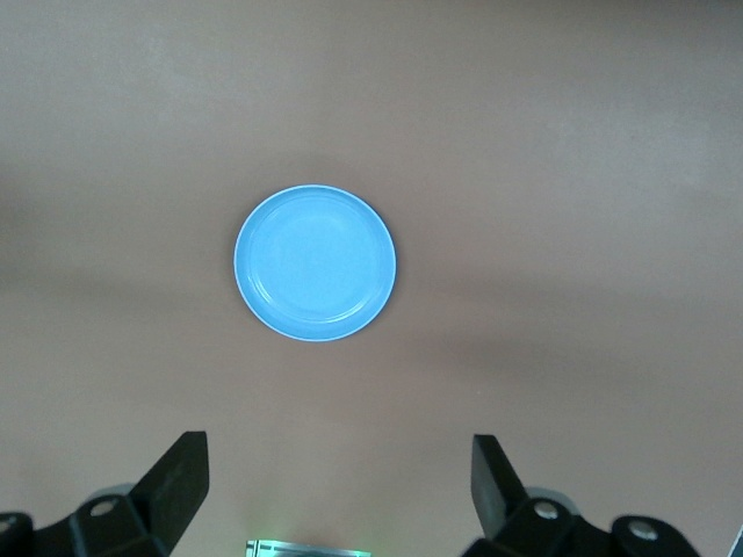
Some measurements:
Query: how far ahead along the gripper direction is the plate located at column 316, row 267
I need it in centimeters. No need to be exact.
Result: 41 centimeters
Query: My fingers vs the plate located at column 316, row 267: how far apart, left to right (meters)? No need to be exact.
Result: Left 0.06 meters
